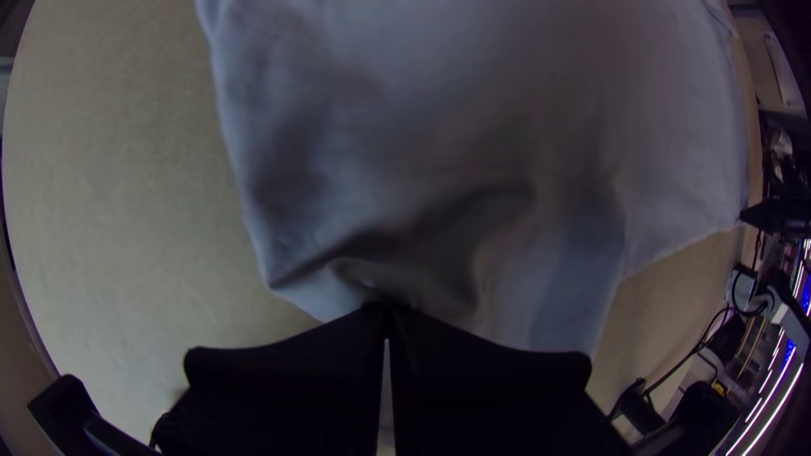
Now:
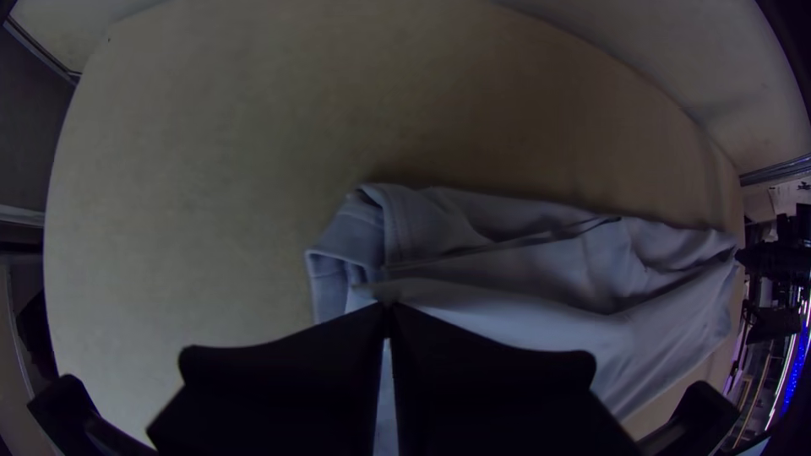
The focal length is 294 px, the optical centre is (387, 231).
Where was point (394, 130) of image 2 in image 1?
out of view
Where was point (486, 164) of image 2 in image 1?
out of view
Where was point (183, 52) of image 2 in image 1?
out of view
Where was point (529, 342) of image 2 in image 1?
out of view
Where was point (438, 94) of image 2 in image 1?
out of view
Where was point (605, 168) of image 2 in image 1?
out of view
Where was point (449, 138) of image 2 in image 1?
out of view
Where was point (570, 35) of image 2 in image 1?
out of view
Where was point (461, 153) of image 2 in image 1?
out of view
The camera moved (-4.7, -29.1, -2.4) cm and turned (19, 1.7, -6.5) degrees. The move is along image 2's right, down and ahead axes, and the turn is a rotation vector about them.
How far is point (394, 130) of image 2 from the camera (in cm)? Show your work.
Match in image 1: out of view, so can't triangulate
Depth: about 15.9 cm
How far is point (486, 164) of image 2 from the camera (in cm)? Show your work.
Match in image 1: out of view, so can't triangulate
Depth: about 16.5 cm
